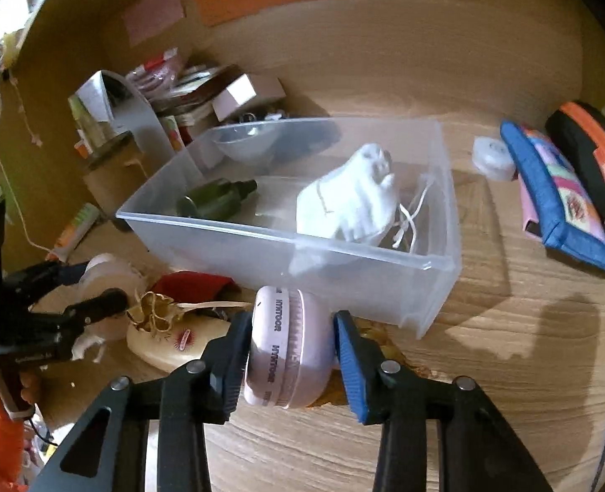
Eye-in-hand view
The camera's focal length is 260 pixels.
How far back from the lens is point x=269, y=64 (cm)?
about 29.6 cm
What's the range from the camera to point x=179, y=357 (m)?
about 0.143 m
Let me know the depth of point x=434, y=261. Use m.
about 0.099 m
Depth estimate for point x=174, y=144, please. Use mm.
about 300 mm
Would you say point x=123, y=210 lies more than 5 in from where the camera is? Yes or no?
yes
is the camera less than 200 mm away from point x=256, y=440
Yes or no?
yes
